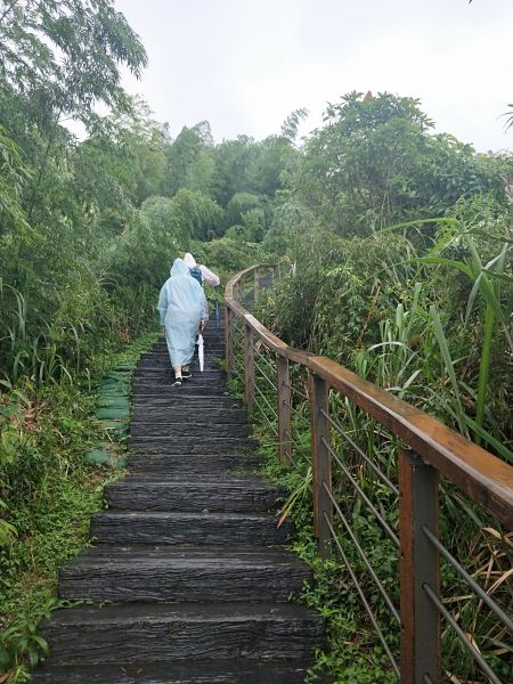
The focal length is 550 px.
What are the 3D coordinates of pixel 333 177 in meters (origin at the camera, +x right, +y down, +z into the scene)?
(0.93, -2.00, 6.68)

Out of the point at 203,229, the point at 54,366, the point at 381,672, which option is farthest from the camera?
the point at 203,229

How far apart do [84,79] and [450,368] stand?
4391 millimetres

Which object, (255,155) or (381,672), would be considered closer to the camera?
(381,672)

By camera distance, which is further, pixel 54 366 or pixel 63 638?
pixel 54 366

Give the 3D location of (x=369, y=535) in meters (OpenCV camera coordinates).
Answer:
(0.49, 0.83, 2.36)

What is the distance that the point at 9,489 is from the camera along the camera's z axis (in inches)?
118

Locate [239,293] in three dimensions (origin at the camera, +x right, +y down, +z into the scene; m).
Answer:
(-0.22, -0.66, 7.46)

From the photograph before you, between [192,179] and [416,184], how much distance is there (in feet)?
23.8

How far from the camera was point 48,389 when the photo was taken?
13.6 ft

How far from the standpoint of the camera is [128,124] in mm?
13406

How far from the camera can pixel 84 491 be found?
320 centimetres

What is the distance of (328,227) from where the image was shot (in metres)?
6.26

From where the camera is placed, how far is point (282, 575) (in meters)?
2.40

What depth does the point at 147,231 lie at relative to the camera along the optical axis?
7426mm

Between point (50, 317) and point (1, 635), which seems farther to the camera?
point (50, 317)

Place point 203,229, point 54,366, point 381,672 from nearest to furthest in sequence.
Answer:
1. point 381,672
2. point 54,366
3. point 203,229

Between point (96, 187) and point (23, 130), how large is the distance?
2.93 ft

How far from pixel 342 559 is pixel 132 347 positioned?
4.83 metres

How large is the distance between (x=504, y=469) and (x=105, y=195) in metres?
4.90

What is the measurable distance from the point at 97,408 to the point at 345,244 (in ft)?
8.20

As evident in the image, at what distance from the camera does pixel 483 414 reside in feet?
7.41

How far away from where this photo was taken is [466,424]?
2.15 metres
